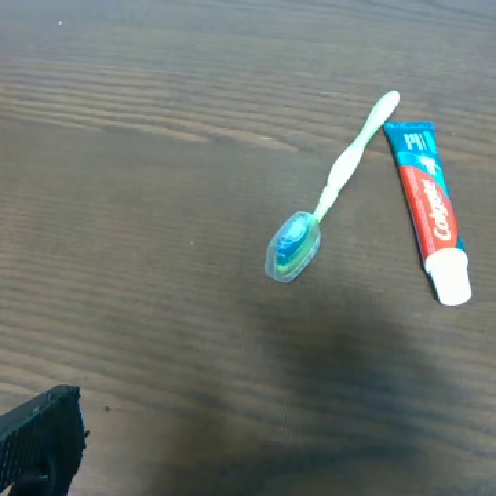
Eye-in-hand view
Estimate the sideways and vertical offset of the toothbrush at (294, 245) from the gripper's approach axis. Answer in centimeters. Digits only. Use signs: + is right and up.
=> [0.4, -2.9]
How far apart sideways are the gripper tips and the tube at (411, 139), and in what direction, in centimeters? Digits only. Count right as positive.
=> 8.2
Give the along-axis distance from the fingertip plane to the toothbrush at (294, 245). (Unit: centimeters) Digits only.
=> 14.0
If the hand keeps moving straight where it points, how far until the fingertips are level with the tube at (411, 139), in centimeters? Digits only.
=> 22.5
